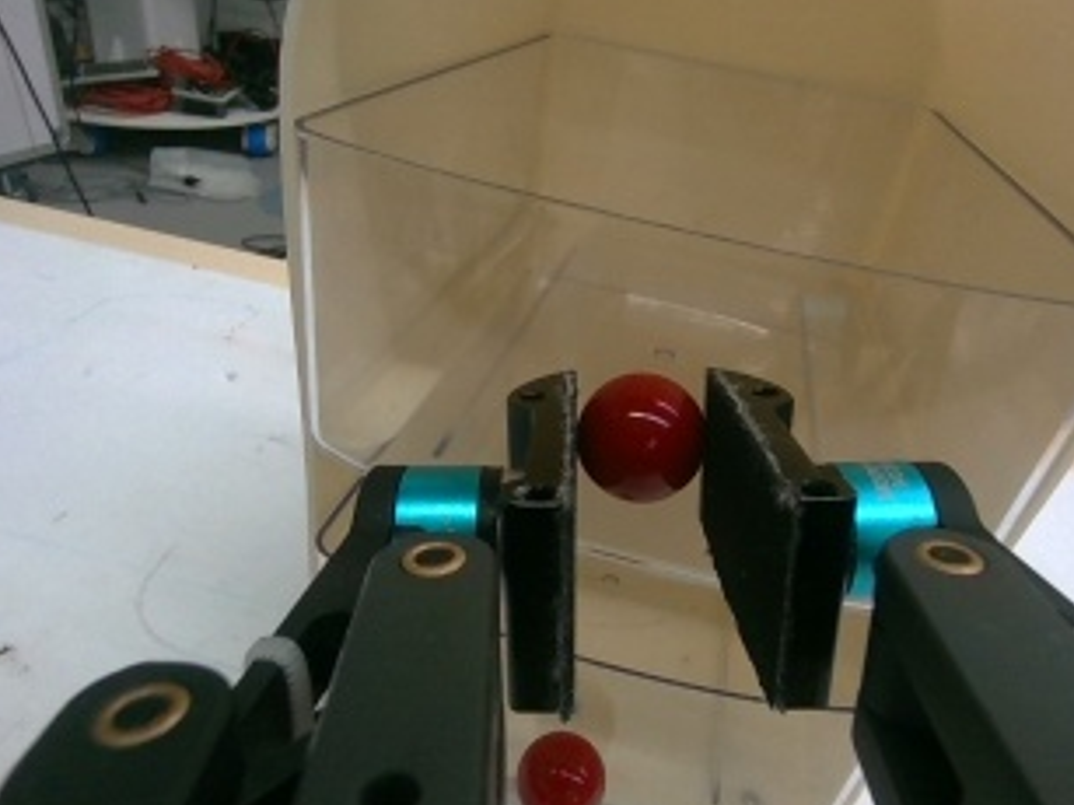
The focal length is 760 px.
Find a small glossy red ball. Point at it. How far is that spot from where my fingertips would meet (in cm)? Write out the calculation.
Where the fingertips would meet: at (622, 453), depth ≈ 11.2 cm
Small glossy red ball: at (641, 418), depth ≈ 9.9 cm
Ahead = object depth - fingertip depth = 9.9 - 11.2 = -1.3 cm
Right of the fingertips ≈ 0.1 cm
Down from the fingertips ≈ -0.5 cm
Total distance = sqrt(ahead^2 + right^2 + down^2) = sqrt((-1.3)^2 + 0.1^2 + (-0.5)^2) = 1.4 cm
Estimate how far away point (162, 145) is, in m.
2.382
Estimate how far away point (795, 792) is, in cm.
17.6
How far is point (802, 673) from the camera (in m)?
0.078
